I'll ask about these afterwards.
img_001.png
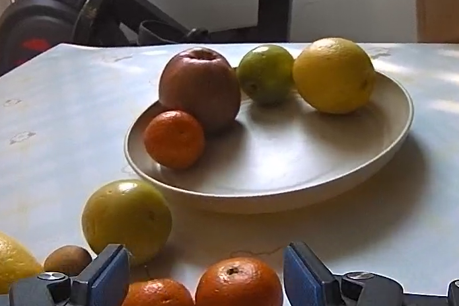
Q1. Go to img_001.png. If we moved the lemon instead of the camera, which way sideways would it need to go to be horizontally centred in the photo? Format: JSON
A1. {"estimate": "left"}

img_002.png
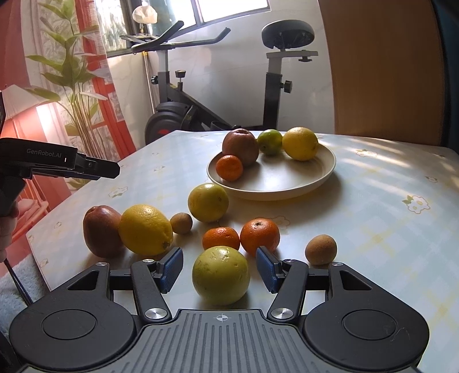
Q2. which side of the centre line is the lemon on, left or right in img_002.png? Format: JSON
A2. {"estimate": "left"}

